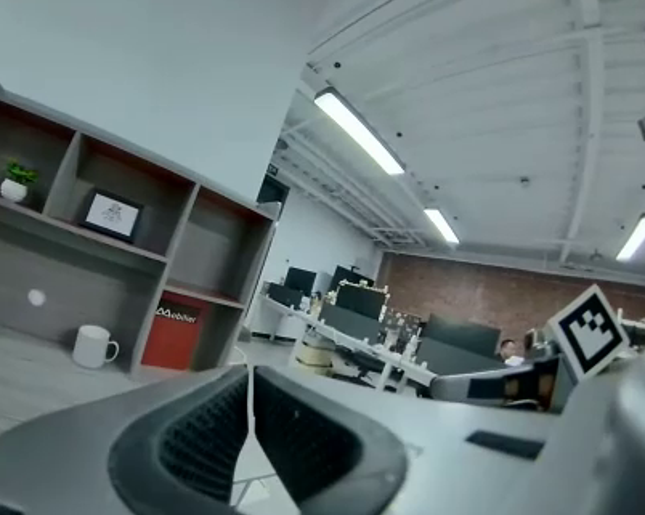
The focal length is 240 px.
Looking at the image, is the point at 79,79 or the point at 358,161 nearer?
the point at 79,79

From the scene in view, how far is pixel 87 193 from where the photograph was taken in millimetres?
422

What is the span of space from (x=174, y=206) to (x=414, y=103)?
7.661 feet

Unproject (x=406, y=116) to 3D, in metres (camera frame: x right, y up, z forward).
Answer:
(0.894, 1.363, 2.257)

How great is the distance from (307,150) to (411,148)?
128.1 centimetres

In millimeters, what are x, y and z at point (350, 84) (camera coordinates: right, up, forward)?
(339, 1573, 2004)

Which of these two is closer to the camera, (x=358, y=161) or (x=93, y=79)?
(x=93, y=79)

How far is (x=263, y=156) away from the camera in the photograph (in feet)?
2.708

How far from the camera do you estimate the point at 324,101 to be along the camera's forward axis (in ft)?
5.641

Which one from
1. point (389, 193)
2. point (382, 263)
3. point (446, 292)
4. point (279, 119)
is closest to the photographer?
point (279, 119)

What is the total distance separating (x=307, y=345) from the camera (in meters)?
3.144

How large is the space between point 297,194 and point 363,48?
300.5 cm

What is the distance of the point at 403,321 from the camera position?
256.1 cm

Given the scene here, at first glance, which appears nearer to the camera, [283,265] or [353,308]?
[353,308]

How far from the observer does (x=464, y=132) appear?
2.227 m

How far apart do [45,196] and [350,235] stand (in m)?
5.263

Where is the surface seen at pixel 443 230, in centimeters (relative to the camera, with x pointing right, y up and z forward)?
(194.6, 41.6, 390.7)

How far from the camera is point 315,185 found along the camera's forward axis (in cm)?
416.2

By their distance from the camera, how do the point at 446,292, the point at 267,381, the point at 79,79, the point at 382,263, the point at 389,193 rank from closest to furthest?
the point at 267,381
the point at 79,79
the point at 389,193
the point at 446,292
the point at 382,263

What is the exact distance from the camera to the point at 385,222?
16.330 ft

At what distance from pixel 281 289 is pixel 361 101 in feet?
9.125

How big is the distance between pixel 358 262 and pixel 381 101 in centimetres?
384.4

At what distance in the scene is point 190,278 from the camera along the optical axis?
0.668 m
